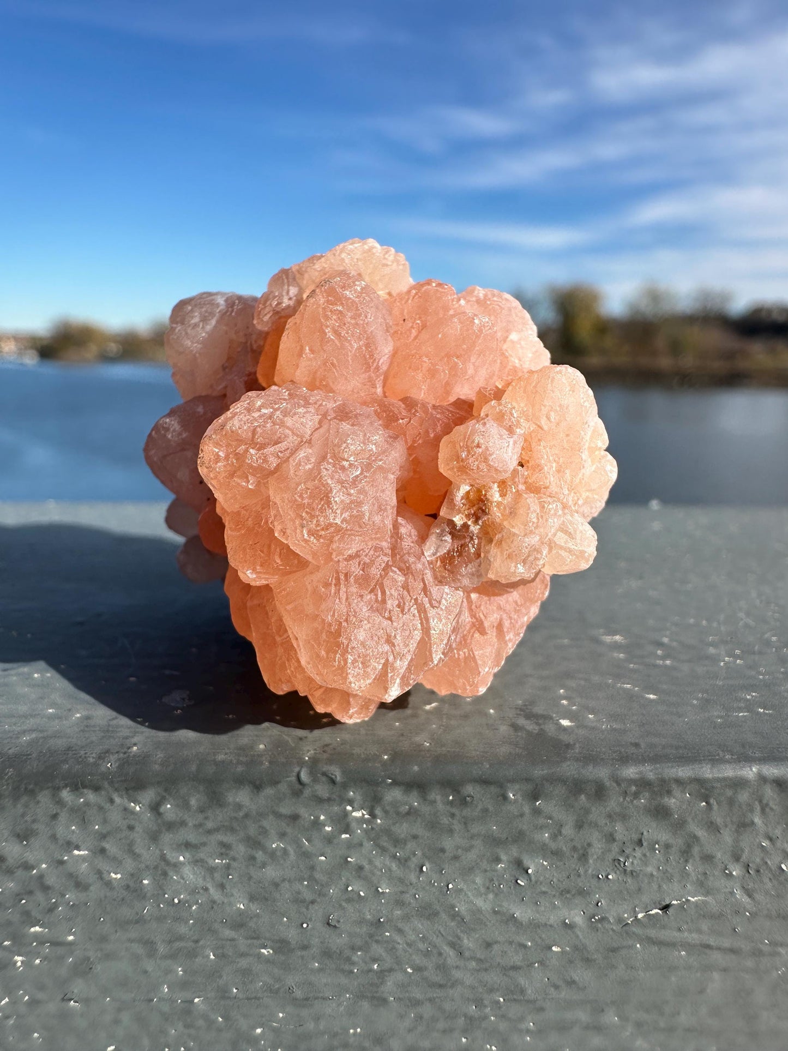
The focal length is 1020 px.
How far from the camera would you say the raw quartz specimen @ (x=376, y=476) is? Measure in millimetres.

140

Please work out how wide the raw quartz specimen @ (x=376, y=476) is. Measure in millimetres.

65

